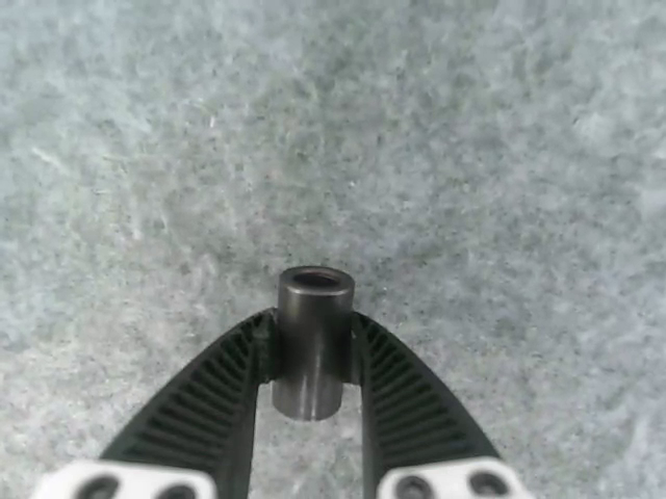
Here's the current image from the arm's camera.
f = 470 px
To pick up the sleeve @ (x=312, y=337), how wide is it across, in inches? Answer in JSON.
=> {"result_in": 0.7}
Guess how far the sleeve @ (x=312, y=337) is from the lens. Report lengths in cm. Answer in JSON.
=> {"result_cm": 11.1}
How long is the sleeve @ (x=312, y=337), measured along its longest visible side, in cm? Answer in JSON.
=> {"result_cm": 3.9}
